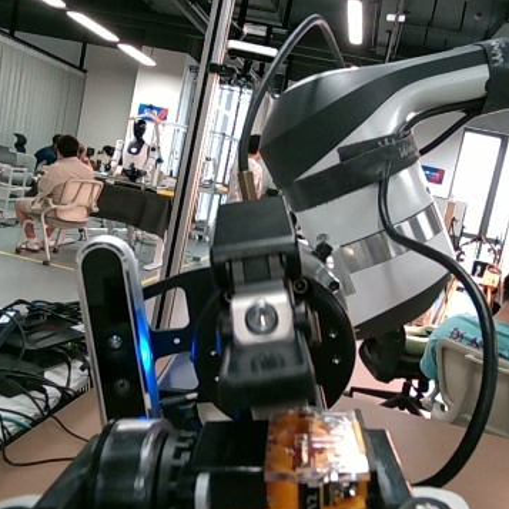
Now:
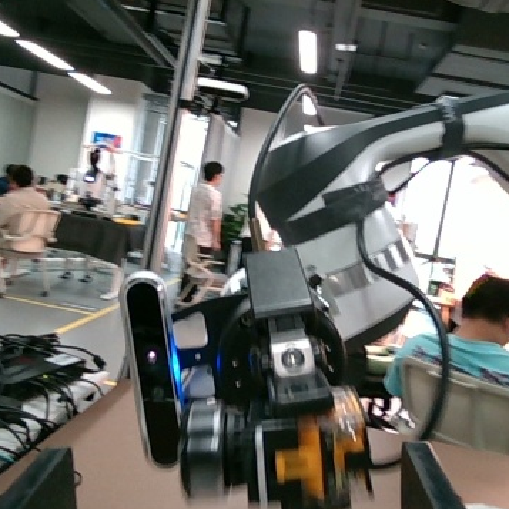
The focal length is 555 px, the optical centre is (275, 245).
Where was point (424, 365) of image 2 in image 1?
[460, 348]
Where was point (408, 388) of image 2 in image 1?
[443, 371]
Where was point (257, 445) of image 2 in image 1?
moved
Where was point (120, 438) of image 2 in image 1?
hidden
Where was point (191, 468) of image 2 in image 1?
moved
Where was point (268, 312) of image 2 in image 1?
moved
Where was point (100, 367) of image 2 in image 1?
hidden
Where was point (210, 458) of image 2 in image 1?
moved
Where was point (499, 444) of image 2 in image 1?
out of view
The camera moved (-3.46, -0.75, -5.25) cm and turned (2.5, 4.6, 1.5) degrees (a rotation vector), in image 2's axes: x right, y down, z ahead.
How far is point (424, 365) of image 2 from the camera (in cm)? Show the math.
Same point in image 1: (460, 348)
Lens distortion: small
With the camera's turn undone = (460, 348) rotated by (-2.5, -4.6, -1.5) degrees = (416, 366)
Disparity in x = 416 - 424 = -8 px, too small to triangulate
Depth ≈ 171.2 cm
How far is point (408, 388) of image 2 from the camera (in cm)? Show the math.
Same point in image 1: (443, 371)
Lens distortion: small
With the camera's turn undone = (443, 371) rotated by (-2.5, -4.6, -1.5) degrees = (400, 390)
Disparity in x = 400 - 408 = -8 px, too small to triangulate
Depth ≈ 177.7 cm
